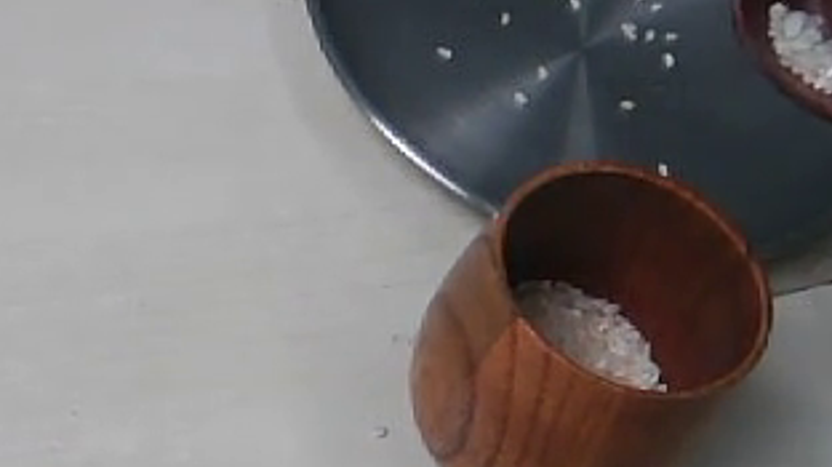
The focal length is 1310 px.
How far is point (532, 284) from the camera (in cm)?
35.8
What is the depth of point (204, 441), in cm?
34.6
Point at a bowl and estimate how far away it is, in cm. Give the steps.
Location: (558, 446)
Endpoints: (457, 259), (708, 426)
Size in pixels = √((708 − 457)² + (426 − 259)²) = 301 px
Actual size ≈ 7.0 cm
Depth = focal length × actual size / size in pixels = 1310 × 7.0 / 301 = 30.5 cm
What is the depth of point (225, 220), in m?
0.39
